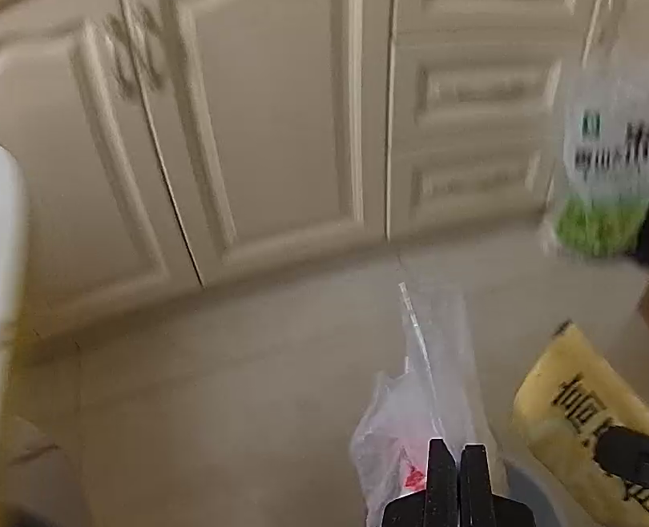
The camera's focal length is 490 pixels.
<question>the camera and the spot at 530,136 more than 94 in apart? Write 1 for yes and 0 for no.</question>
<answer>0</answer>
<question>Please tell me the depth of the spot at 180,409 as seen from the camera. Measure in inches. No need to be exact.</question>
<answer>Roughly 36 in.</answer>
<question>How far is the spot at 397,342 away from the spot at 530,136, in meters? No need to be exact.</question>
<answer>0.55 m or so.</answer>
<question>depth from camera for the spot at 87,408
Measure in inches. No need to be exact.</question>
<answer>Looks like 37 in.</answer>
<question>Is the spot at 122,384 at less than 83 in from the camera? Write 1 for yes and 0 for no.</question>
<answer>1</answer>
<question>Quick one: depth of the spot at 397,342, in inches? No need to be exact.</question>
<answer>38 in or so.</answer>
